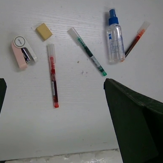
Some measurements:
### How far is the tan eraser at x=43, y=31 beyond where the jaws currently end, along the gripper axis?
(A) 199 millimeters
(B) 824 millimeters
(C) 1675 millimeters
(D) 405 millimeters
A

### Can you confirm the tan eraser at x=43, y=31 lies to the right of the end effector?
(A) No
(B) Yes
A

